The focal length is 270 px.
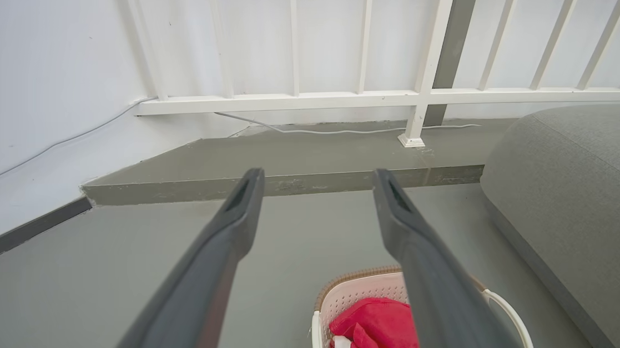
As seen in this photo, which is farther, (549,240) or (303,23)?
(303,23)

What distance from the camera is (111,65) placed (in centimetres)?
66.4

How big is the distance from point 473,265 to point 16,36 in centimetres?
111.1

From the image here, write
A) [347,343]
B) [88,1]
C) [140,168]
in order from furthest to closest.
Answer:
[140,168]
[88,1]
[347,343]

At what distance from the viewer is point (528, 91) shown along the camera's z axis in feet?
2.79

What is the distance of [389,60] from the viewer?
3.251ft

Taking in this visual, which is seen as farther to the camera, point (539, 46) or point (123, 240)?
point (539, 46)

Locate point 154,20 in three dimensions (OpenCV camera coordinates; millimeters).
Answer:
(-415, -408, 689)

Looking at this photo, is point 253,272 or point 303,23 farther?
point 303,23

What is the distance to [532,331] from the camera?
1.696ft

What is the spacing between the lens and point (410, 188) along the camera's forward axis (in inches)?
33.55

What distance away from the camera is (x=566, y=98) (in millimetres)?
861

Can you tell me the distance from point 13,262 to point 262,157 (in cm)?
67.8

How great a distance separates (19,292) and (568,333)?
3.741ft

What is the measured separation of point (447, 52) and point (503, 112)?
1.341 ft

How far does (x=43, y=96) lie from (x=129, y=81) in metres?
0.19

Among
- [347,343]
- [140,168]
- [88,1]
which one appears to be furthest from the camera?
[140,168]

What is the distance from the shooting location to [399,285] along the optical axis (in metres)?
0.49

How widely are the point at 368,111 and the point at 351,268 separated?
2.149ft

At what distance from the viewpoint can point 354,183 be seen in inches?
32.39

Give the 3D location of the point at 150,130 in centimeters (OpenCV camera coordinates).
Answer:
(-48.8, -13.3, 81.5)

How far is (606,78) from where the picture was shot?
916 millimetres

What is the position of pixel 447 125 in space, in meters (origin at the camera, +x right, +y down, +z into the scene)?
(0.537, -0.190, 1.053)
